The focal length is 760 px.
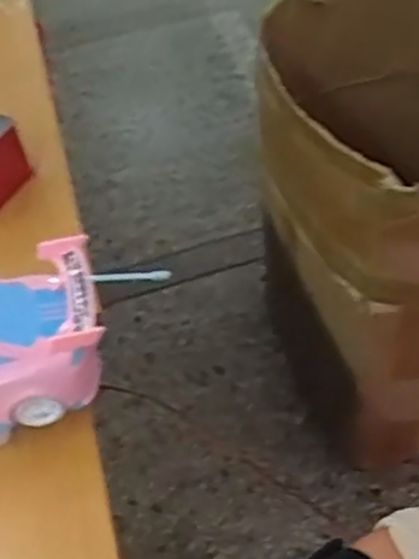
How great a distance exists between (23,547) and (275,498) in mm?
859

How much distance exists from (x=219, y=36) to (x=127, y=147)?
0.349 meters

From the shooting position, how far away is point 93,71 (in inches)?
71.99

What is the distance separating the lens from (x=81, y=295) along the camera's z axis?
0.441 meters

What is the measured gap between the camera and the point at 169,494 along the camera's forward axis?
1.259 metres

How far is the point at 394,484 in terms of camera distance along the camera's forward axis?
1.225 m

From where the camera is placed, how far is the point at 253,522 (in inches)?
47.80

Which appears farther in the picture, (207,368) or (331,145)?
(207,368)

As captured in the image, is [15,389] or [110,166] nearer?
[15,389]

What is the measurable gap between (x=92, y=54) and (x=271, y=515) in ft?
3.865

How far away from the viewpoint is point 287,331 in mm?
1361

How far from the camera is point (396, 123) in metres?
1.286

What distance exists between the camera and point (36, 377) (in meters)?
0.431

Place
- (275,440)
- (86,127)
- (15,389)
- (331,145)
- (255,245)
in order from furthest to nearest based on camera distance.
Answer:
(86,127) → (255,245) → (275,440) → (331,145) → (15,389)

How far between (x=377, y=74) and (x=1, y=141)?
76.1cm

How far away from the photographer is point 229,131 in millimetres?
1767

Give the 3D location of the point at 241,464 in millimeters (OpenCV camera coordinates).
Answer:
(54, 315, 1278)

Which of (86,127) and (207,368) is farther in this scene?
(86,127)

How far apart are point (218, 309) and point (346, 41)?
1.820ft

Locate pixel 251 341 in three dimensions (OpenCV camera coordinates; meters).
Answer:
(0.079, 0.118, 1.438)

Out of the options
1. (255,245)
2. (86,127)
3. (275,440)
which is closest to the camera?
(275,440)

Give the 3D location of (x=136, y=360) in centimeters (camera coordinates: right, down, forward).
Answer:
(-13.3, 15.0, 140.9)

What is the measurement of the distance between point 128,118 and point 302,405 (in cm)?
79.4
